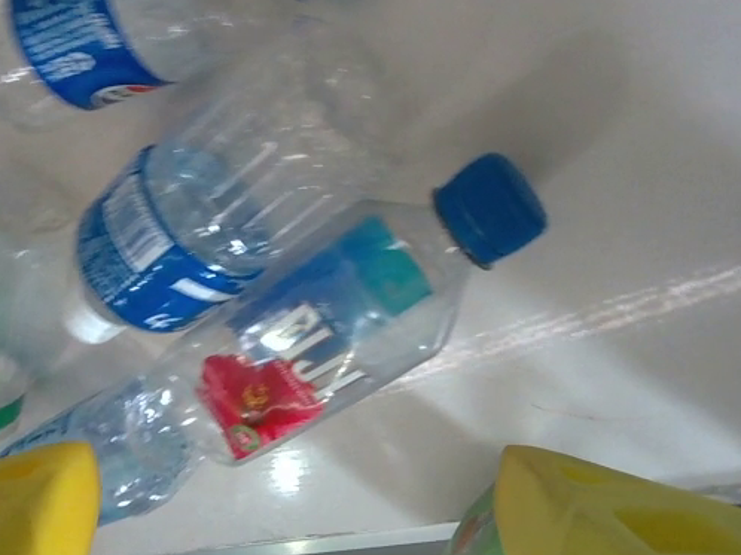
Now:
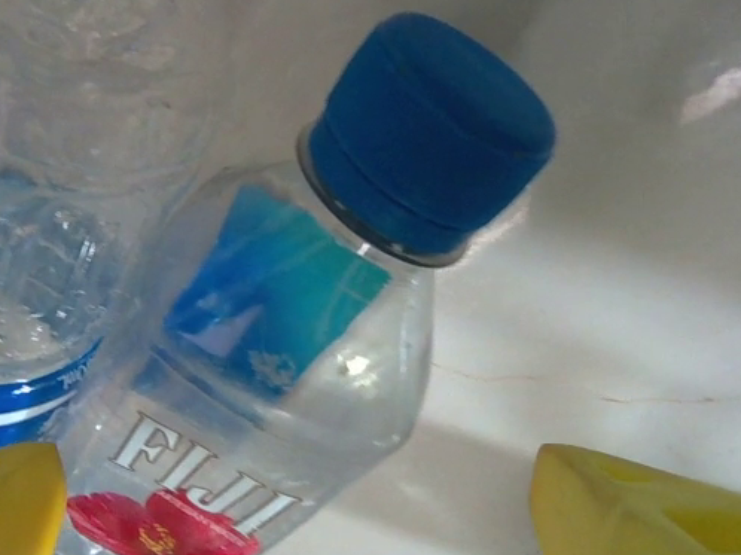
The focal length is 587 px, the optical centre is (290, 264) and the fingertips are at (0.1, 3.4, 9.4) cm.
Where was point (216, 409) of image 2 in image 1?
[352, 306]
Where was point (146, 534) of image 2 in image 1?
[249, 392]
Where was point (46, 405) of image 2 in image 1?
[222, 295]
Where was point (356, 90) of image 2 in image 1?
[472, 178]
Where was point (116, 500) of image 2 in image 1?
[242, 364]
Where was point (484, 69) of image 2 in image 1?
[525, 187]
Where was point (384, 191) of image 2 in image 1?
[471, 225]
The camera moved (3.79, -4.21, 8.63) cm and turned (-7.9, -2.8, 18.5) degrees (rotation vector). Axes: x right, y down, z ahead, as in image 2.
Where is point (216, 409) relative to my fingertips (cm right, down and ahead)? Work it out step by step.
In image 1: (352, 306)
Lens distortion: small
Corrected for the turn = (352, 306) rotated by (7.9, 2.8, -18.5) degrees = (378, 200)
Disparity in y = 200 - 409 = -209 px
Pixels from centre = 200 - 264 = -64 px
Depth = (focal length × move down - pixels from centre × move ahead) / disparity = (587 × (-4.21) - (-64) × 8.63) / (-209) = (-2471.27 - (-552.32)) / (-209) = -1918.95 / (-209) = 9.2 cm
Right of the camera = (x - centre x) × depth / focal length = (216 - 290) × 9.2 / 587 = -1.2 cm
Down from the camera = (y - centre y) × depth / focal length = (409 - 264) × 9.2 / 587 = 2.3 cm
Offset = (right, down, depth) - fingertips = (-1.2, 2.3, 9.2) - (0.1, 3.4, 9.4) = (-1.3, -1.1, -0.2) cm
Between the fingers? maybe
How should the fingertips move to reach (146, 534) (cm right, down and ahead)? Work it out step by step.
In image 1: (249, 392)
Lens distortion: small
Corrected for the turn = (249, 392) rotated by (7.9, 2.8, -18.5) degrees = (307, 312)
Disparity in y = 312 - 534 = -222 px
Pixels from centre = 312 - 264 = 48 px
Depth = (focal length × move down - pixels from centre × move ahead) / disparity = (587 × (-4.21) - 48 × 8.63) / (-222) = (-2471.27 - 414.24) / (-222) = -2885.51 / (-222) = 13.0 cm
Right of the camera = (x - centre x) × depth / focal length = (146 - 290) × 13.0 / 587 = -3.2 cm
Down from the camera = (y - centre y) × depth / focal length = (534 - 264) × 13.0 / 587 = 6.0 cm
Offset = (right, down, depth) - fingertips = (-3.2, 6.0, 13.0) - (0.1, 3.4, 9.4) = (-3.3, 2.6, 3.6) cm
Between the fingers? no
